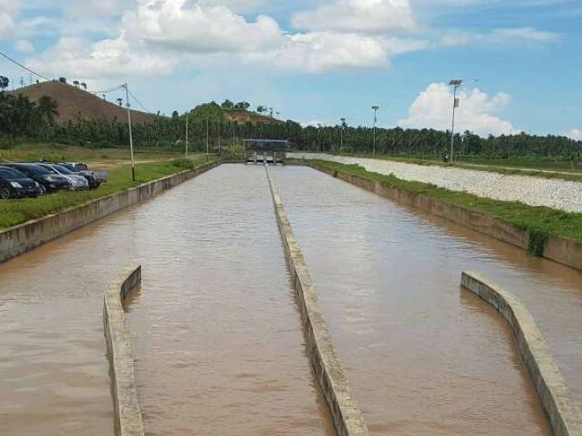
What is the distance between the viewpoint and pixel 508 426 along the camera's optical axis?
10145 millimetres

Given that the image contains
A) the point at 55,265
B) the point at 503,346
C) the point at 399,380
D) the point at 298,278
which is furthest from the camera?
the point at 55,265

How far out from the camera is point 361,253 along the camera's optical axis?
86.1 ft

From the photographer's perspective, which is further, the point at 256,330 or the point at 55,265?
the point at 55,265

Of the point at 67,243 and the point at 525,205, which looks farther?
the point at 525,205

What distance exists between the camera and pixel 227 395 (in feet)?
36.4

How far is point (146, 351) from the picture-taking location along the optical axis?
43.9ft

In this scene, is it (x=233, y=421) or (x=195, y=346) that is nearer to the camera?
(x=233, y=421)

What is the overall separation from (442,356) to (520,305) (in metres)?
2.52

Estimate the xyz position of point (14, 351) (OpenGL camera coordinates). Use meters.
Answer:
(-4.62, -2.24, -13.03)

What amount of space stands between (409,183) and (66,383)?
47155 millimetres

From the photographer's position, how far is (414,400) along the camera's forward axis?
11122mm

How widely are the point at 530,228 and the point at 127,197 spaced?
22.8 metres

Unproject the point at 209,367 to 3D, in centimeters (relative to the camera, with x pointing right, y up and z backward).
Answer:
(-130, -239, -1241)

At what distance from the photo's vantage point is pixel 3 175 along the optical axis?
112ft

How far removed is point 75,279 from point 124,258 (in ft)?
12.4

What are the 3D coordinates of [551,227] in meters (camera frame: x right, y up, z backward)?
(8.82, -0.33, -26.27)

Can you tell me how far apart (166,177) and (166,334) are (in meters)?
45.6

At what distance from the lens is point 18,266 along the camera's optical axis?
2161 cm

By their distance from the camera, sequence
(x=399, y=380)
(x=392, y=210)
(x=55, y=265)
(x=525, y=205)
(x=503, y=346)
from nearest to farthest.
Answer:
(x=399, y=380), (x=503, y=346), (x=55, y=265), (x=525, y=205), (x=392, y=210)

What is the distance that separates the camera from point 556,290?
20.0 m

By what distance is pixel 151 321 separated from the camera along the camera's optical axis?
15.7 m

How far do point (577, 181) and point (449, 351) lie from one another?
22.8 metres
